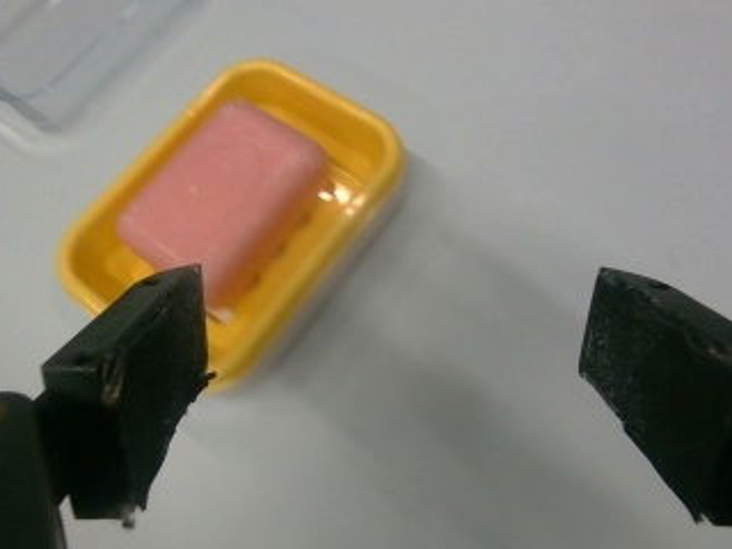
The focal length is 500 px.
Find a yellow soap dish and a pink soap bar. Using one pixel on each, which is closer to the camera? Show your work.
Yellow soap dish: at (364, 136), depth ≈ 20.8 cm
Pink soap bar: at (220, 200), depth ≈ 18.8 cm
Compare the depths: 18.8 < 20.8
Answer: pink soap bar
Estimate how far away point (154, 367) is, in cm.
7.2
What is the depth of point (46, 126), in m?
0.261
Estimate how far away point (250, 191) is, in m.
0.188
